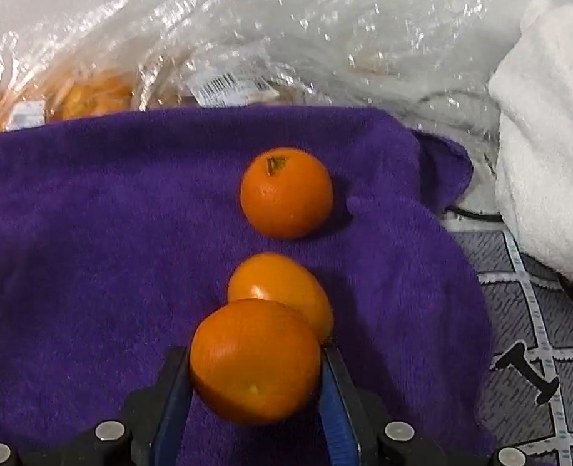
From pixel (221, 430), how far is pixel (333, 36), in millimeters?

Straight line: 260 mm.

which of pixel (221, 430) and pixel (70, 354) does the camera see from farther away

That would be pixel (70, 354).

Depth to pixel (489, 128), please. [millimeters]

It's 238 mm away.

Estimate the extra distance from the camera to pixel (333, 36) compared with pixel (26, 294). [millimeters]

Roughly 92 mm.

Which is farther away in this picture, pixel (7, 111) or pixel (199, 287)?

I'd go with pixel (7, 111).

